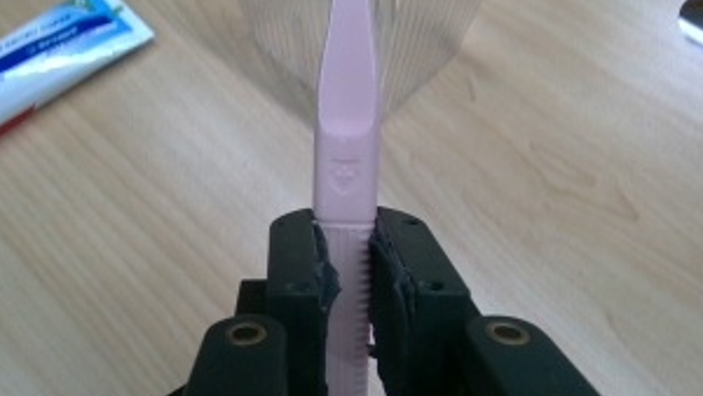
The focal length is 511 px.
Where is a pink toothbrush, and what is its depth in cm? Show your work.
Pixel: (347, 83)
Endpoints: (317, 221), (373, 224)
Size in the image = √((373 − 317)² + (224 − 221)²) = 56 px
Real size ≈ 1.0 cm
Distance from the camera = focal length × real size ÷ size in the image = 511 × 1.0 ÷ 56 = 9.1 cm
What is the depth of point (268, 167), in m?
0.27
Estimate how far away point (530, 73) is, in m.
0.28
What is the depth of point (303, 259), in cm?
8.3
